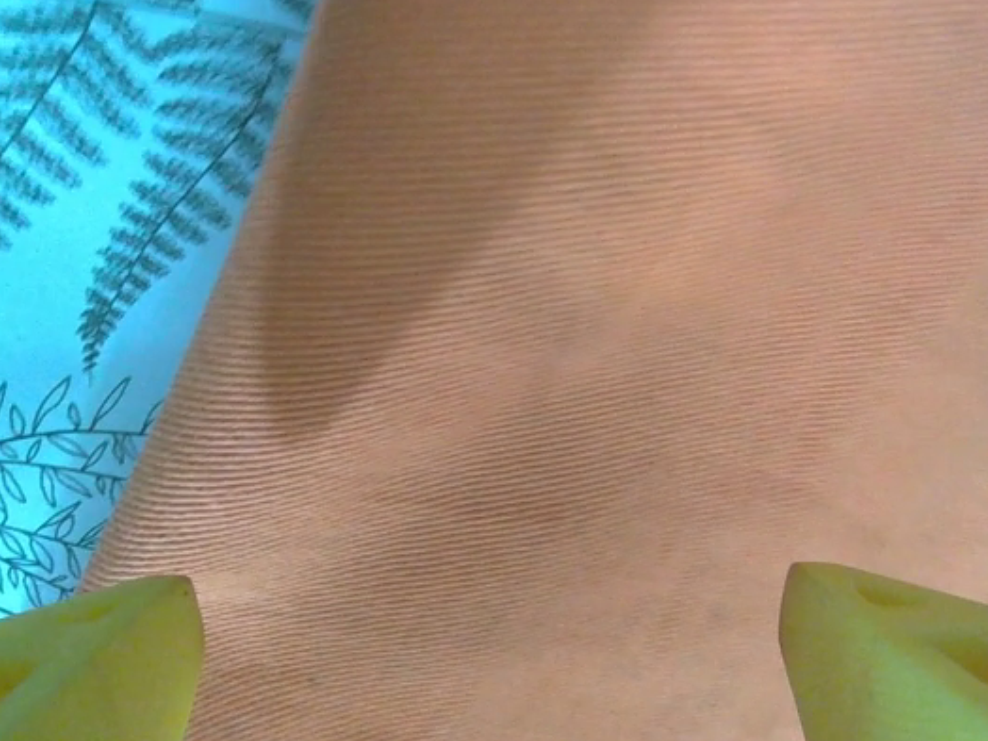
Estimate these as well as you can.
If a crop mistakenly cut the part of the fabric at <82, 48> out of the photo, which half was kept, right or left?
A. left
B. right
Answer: B. right
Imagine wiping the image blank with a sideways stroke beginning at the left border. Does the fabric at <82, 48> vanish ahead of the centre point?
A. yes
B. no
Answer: A. yes
